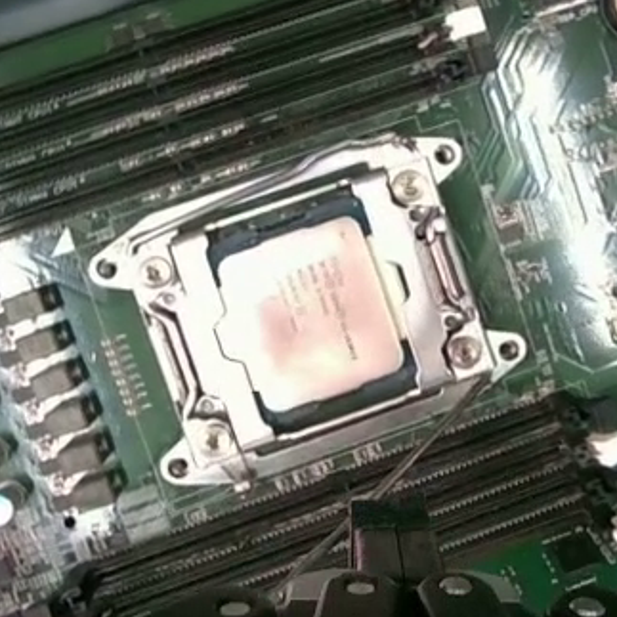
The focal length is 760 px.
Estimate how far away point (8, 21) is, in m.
0.19
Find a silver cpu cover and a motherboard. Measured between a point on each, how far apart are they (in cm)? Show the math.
Silver cpu cover: pixel (306, 300), depth ≈ 19.5 cm
Motherboard: pixel (119, 293), depth ≈ 19.9 cm
Offset in the image plane ≈ 4.9 cm
Depth offset = 19.9 - 19.5 = 0.4 cm
Straight-line distance = √(offset in the image plane² + depth offset²) = √(4.9² + 0.4²) = 4.9 cm
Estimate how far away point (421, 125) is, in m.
0.20
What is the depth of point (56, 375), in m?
0.19
